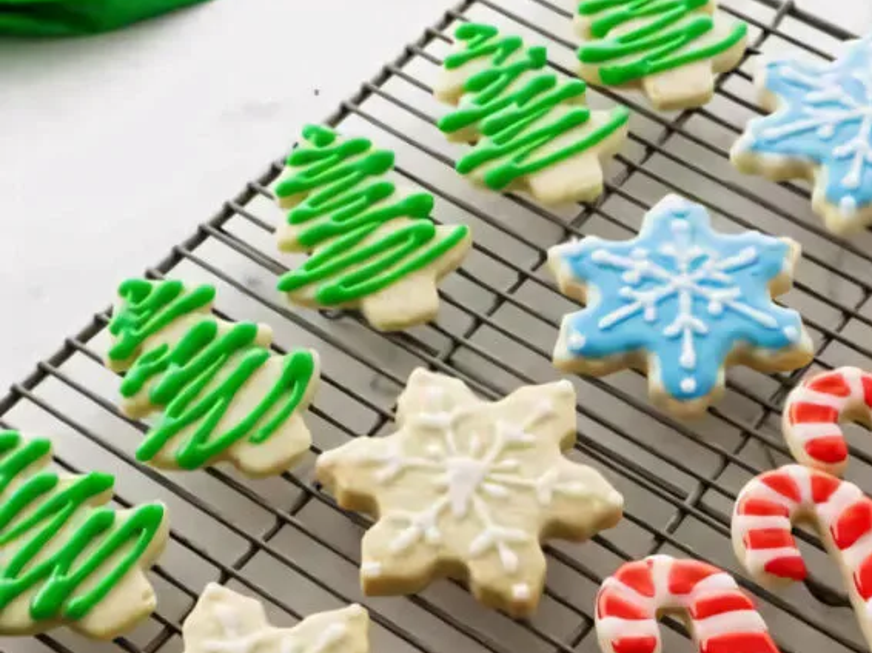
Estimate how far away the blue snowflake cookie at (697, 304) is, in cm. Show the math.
Endpoints: (553, 350), (813, 350)
Actual span ~ 7.9 cm
Span in pixels = 813 - 553 = 260 px
Focal length ~ 2330 px
Distance = focal length * actual span / span in pixels = 2330 * 7.9 / 260 = 70.8 cm
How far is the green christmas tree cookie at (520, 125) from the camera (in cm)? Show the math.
Endpoints: (441, 67), (621, 142)
Actual span ~ 6.4 cm
Span in pixels = sqrt((621 - 441)**2 + (142 - 67)**2) = 195 px
Distance = focal length * actual span / span in pixels = 2330 * 6.4 / 195 = 76.5 cm
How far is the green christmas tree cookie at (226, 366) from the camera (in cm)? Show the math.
Endpoints: (107, 365), (318, 365)
Actual span ~ 6.2 cm
Span in pixels = 318 - 107 = 211 px
Distance = focal length * actual span / span in pixels = 2330 * 6.2 / 211 = 68.5 cm
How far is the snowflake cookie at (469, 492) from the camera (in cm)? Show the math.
Endpoints: (332, 496), (622, 496)
Actual span ~ 8.3 cm
Span in pixels = 622 - 332 = 290 px
Distance = focal length * actual span / span in pixels = 2330 * 8.3 / 290 = 66.7 cm
